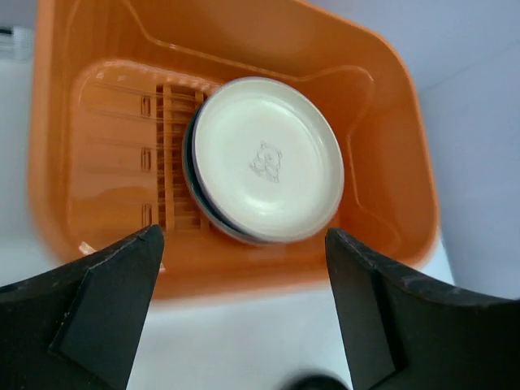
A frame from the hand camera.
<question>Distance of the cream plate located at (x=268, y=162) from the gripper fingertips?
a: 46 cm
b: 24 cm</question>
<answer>b</answer>
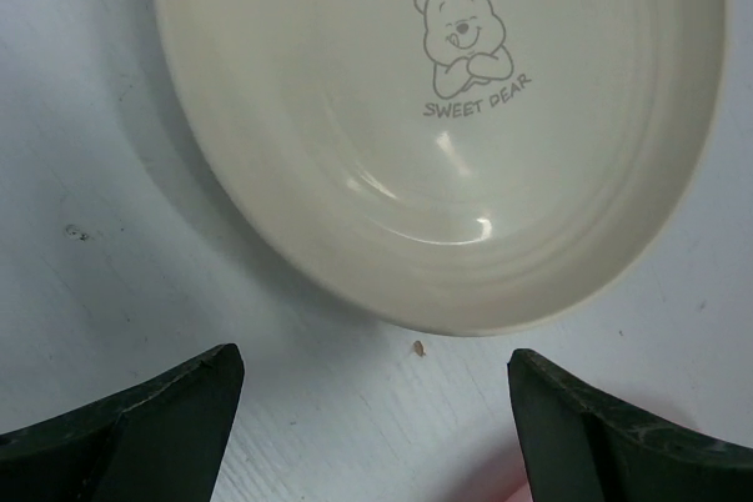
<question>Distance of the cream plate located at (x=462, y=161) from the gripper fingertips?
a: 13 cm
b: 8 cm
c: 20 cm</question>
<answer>b</answer>
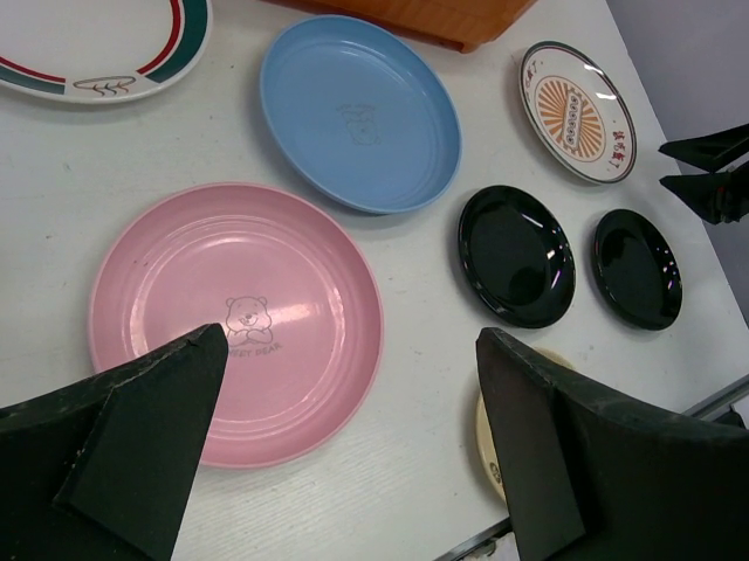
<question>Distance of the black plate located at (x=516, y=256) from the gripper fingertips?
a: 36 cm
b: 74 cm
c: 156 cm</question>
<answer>a</answer>
